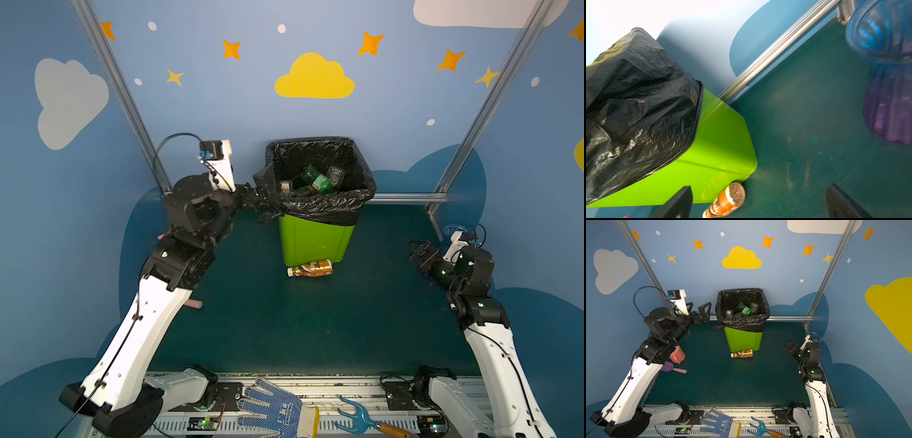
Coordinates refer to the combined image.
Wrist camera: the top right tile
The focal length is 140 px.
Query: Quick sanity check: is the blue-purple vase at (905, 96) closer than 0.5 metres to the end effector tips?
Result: Yes
